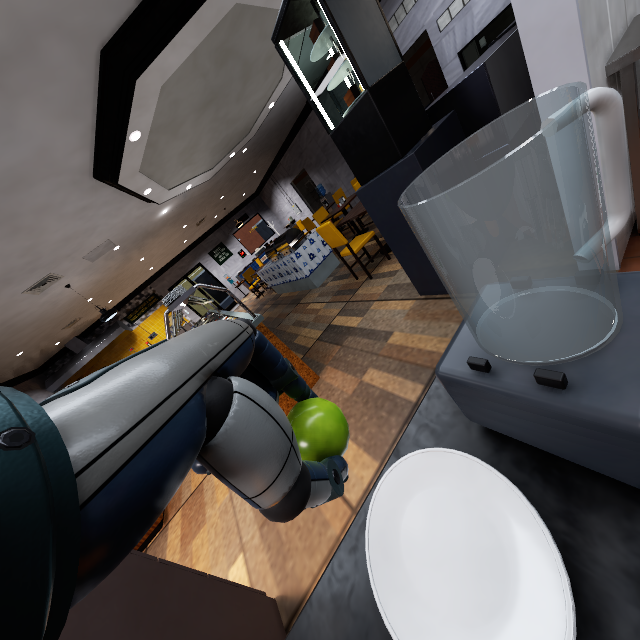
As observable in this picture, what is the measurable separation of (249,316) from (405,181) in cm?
166.4

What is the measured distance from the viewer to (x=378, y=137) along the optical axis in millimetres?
1422

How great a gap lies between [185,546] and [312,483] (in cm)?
272.2

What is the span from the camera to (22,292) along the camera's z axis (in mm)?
3519

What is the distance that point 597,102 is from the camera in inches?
6.90

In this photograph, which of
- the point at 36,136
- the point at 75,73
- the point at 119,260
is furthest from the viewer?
the point at 119,260

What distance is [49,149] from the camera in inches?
81.08

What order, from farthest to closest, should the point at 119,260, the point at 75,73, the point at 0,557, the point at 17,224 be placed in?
1. the point at 119,260
2. the point at 17,224
3. the point at 75,73
4. the point at 0,557

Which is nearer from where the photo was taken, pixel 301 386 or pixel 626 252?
pixel 301 386

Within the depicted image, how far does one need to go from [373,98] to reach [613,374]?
5.515 ft

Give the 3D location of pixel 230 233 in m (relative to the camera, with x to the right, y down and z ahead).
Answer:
(-4.005, -3.871, 10.468)

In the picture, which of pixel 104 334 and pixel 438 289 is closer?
pixel 438 289

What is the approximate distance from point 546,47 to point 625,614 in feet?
5.170

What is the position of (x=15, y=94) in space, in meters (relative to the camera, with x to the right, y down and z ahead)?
(-2.058, -1.524, 1.581)

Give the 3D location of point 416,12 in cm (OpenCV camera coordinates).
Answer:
(159.9, -509.6, 387.6)

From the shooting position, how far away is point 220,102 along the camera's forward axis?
3049 millimetres

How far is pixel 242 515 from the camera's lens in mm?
1727

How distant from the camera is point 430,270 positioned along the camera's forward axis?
6.239 ft

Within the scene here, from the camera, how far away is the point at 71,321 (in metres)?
6.347

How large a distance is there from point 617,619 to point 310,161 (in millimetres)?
9170

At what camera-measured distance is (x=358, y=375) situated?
78.32 inches

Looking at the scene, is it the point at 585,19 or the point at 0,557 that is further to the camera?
the point at 585,19

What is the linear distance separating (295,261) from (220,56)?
2520 millimetres
